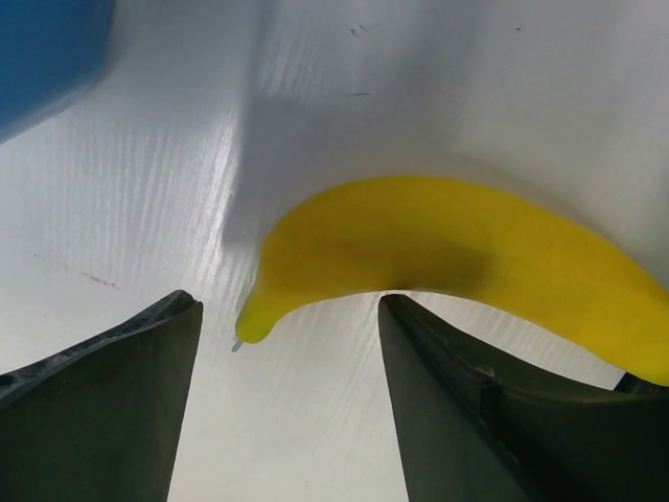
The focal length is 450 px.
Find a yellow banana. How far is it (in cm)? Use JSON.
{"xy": [393, 232], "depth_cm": 15.5}
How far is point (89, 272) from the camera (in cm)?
18.5
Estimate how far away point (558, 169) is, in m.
0.151
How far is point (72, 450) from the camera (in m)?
0.065
